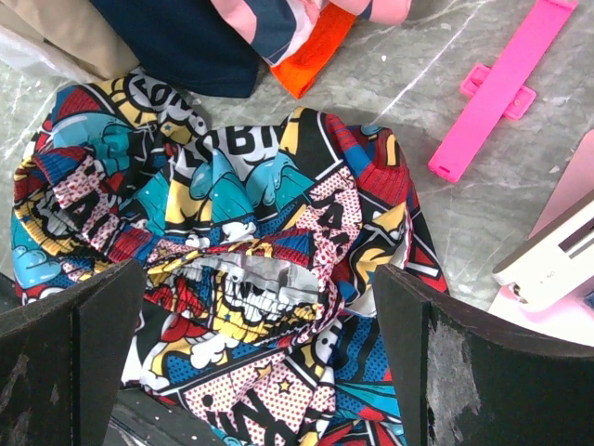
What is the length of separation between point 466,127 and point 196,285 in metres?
0.24

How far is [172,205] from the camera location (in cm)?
33.2

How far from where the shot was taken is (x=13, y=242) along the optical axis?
387 millimetres

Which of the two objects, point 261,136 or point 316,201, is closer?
point 316,201

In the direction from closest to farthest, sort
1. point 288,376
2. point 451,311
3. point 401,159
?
point 451,311, point 401,159, point 288,376

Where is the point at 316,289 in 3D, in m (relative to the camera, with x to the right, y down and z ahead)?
(0.015, 0.053, 0.323)

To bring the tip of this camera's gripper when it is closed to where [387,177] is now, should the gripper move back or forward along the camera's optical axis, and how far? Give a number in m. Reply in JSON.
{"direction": "forward", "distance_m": 0.134}

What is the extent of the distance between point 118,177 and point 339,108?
20.4 cm

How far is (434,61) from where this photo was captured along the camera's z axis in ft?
1.11

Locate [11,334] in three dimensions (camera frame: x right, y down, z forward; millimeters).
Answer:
(-56, 22, 75)

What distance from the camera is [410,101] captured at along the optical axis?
1.122 ft

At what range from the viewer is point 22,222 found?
0.32m

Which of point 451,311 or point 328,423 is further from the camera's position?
point 328,423

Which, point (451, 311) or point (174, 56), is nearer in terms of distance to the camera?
point (451, 311)

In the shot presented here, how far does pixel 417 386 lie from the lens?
0.11 m

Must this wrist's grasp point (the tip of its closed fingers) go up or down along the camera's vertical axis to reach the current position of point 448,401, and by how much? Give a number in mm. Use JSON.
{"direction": "down", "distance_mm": 20}

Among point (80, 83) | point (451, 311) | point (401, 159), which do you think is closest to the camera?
point (451, 311)

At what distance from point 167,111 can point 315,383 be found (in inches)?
10.36

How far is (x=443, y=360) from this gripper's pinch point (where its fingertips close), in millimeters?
76

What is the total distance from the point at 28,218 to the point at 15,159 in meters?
0.17

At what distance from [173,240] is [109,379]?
230 mm

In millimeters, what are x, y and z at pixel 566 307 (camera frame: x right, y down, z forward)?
(197, 61, 304)

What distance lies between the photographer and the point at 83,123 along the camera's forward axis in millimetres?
331

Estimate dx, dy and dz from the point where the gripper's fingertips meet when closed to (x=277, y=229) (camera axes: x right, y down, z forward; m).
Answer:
(-0.002, -0.012, 0.180)

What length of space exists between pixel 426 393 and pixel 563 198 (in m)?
0.28

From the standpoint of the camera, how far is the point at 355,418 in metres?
0.30

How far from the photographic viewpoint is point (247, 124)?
37.4 centimetres
